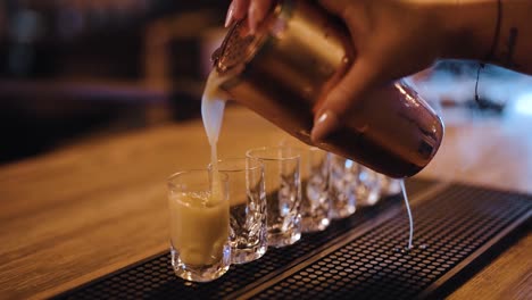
<question>What's the camera's distance to the shot glass rim located at (189,172)? Measure in inches. A rough figure will do. Answer in JSON.</question>
<answer>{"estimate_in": 24}</answer>
<question>Can the hand, opened 3 inches, get around the shot glass located at (199,225)? Answer in JSON.</question>
<answer>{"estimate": true}</answer>
<question>Tell me which is bigger: the shot glass located at (199,225) or the shot glass rim located at (189,172). Answer in JSON.</question>
<answer>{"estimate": "shot glass"}</answer>
<question>Based on this photo, what's the distance between the shot glass located at (199,225) and the shot glass rim located at (189,172)? Measure in inches. A rough figure will do. Answer in JSON.</question>
<answer>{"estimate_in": 2}</answer>
<question>Estimate how far from the lens the shot glass located at (199,225) is. Measure in inches. A rough figure will do. Answer in JSON.</question>
<answer>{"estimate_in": 23}</answer>
